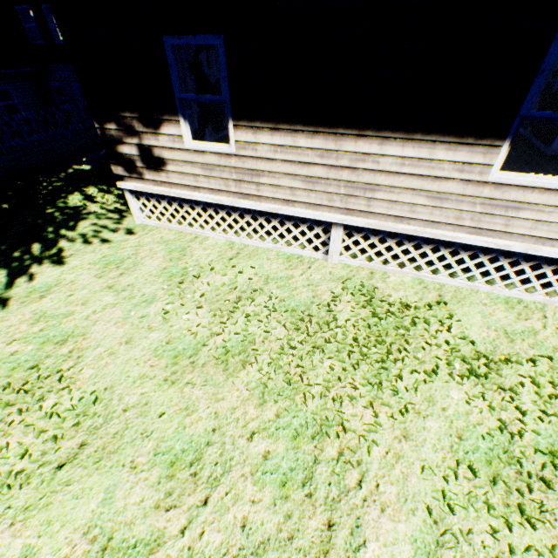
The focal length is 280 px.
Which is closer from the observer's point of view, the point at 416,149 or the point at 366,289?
the point at 416,149

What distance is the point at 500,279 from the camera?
5.34 m

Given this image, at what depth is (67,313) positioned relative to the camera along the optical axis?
473 centimetres

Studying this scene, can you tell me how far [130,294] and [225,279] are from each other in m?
1.72

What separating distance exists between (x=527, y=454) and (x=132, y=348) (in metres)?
5.13

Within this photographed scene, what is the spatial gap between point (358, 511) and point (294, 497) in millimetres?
633

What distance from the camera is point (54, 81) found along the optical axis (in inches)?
693

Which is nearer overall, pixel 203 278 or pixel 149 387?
pixel 149 387

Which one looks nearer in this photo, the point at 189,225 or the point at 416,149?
the point at 416,149

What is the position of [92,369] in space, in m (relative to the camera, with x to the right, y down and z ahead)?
(-2.61, 1.27, 3.92)

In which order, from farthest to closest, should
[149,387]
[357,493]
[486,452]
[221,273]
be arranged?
1. [221,273]
2. [149,387]
3. [486,452]
4. [357,493]

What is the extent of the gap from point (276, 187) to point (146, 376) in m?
3.75

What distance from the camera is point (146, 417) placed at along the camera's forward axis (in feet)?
11.2

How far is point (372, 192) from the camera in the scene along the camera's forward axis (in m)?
4.62

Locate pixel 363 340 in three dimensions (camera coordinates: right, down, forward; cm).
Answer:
(129, 94, 427)

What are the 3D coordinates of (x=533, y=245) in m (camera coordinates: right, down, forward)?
(3.90, -0.52, 4.28)

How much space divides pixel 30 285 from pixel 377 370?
6.32m

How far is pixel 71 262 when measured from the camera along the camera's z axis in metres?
5.82

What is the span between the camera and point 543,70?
315cm

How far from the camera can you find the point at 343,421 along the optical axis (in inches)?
132

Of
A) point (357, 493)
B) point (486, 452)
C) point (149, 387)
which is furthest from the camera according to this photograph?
point (149, 387)

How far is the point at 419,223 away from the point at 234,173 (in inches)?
134

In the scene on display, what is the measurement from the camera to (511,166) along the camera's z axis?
723 centimetres
